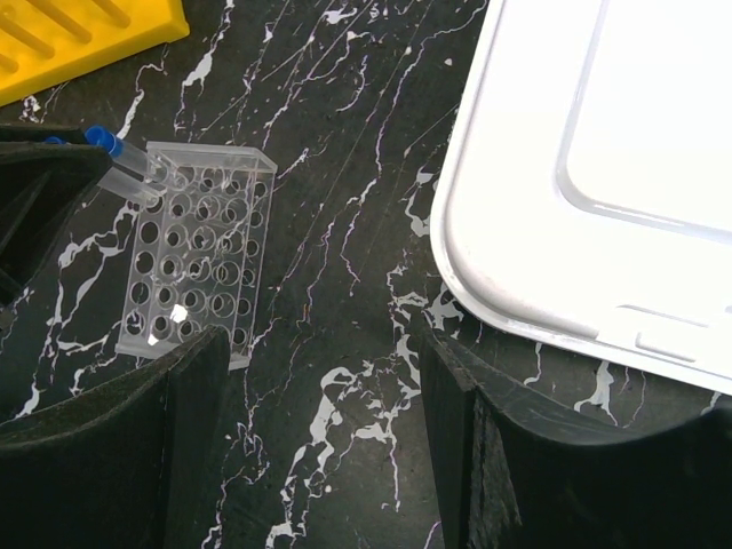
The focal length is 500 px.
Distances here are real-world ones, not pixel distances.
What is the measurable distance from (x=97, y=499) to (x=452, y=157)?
128 millimetres

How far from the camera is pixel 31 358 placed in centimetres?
34.7

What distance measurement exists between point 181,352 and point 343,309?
0.192 metres

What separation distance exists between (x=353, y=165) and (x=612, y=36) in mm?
189

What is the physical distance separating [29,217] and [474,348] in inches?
9.28

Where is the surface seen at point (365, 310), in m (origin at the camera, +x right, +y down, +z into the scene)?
(-0.001, 0.022, 0.306)

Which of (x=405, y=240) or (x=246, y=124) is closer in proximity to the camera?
(x=405, y=240)

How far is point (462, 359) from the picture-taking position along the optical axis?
0.113 meters

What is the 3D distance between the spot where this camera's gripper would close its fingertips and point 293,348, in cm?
16.9

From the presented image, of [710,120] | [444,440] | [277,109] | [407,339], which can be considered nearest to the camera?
[444,440]

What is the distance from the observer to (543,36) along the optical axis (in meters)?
0.146

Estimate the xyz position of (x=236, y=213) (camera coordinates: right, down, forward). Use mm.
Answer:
(-84, -40, 318)

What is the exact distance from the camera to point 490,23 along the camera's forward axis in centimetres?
15.4

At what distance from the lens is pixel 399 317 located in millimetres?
301

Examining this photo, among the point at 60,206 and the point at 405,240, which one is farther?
the point at 405,240

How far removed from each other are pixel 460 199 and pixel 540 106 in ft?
0.113

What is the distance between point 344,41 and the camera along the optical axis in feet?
1.058

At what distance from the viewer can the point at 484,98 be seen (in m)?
0.149

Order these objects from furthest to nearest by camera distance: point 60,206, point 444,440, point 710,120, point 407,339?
point 407,339 → point 60,206 → point 710,120 → point 444,440

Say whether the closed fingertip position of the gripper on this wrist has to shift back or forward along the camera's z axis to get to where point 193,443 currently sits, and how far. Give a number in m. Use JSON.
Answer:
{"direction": "back", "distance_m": 0.036}

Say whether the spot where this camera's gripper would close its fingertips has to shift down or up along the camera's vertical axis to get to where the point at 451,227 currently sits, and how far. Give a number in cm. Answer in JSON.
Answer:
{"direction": "up", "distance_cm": 3.3}

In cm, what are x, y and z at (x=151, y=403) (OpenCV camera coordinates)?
(-3.9, 2.4, 8.9)

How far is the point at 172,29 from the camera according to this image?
0.335m

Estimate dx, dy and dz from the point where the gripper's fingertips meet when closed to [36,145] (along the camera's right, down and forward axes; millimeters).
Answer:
(-126, -74, 54)

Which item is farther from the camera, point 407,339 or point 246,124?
point 246,124

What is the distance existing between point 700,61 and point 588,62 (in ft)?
0.092

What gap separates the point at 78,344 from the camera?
1.118 feet
